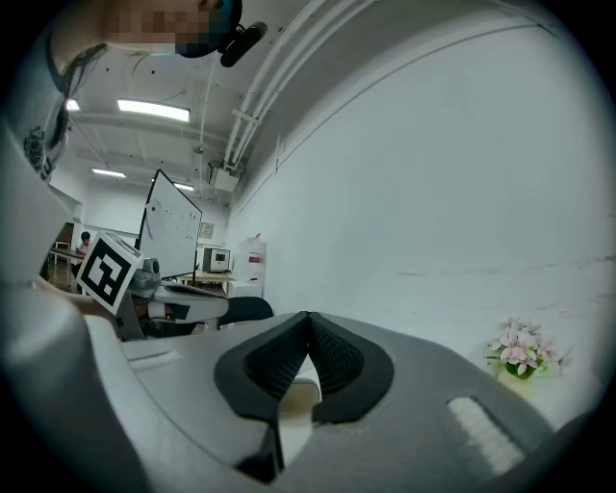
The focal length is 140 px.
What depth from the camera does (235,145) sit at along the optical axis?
7.195 feet

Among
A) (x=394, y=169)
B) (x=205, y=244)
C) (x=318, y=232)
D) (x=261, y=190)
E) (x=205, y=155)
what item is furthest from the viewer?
(x=205, y=244)

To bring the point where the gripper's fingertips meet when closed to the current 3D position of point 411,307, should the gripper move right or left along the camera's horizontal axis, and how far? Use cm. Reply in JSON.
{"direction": "right", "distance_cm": 33.9}

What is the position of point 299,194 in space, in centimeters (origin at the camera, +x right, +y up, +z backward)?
(-6.3, 35.5, -102.8)

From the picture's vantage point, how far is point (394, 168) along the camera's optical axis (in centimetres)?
49.4

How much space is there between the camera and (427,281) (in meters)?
0.370

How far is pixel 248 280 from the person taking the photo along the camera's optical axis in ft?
4.311

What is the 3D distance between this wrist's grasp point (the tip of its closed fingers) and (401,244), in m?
0.481

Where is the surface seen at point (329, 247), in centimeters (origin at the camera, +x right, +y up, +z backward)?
(10.6, -2.0, -72.8)

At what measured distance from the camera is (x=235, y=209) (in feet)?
11.197

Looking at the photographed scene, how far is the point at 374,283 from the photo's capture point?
51.3cm

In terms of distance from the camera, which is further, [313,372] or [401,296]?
[401,296]

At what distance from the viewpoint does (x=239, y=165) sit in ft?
8.478

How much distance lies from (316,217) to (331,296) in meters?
0.446

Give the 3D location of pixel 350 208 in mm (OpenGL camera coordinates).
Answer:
(195, 164, -651)

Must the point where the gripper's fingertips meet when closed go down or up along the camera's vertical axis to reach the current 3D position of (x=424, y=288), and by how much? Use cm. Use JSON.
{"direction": "down", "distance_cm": 8.5}

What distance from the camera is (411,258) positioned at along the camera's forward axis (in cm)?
42.1

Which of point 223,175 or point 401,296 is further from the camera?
point 223,175

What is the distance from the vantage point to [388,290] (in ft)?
1.537

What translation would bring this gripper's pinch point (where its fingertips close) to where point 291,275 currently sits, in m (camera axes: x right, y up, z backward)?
(-0.111, -0.164, -0.872)

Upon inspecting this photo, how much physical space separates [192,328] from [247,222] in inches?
86.75

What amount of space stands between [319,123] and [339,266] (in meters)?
1.077

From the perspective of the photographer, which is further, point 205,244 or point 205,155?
point 205,244

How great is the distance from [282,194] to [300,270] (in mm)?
742

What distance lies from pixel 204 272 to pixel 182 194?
171.7 centimetres

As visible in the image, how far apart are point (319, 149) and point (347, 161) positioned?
33.9cm

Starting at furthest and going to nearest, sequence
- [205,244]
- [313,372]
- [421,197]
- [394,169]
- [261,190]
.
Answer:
[205,244], [261,190], [394,169], [421,197], [313,372]
